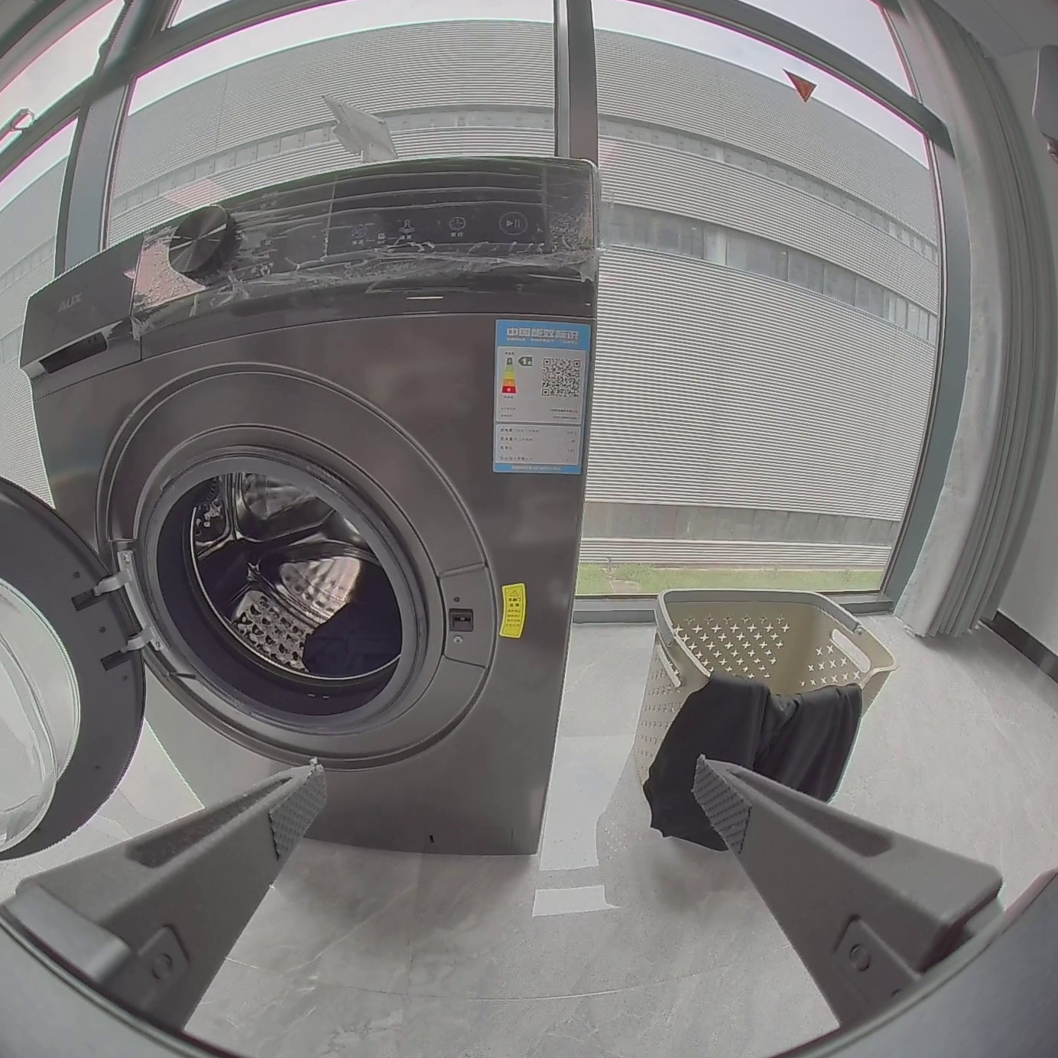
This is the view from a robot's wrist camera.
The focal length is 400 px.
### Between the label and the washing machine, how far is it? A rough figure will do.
0.30 m.

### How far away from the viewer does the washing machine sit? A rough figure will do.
0.40 m.

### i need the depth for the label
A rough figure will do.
0.27 m.

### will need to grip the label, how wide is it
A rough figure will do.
0.07 m.

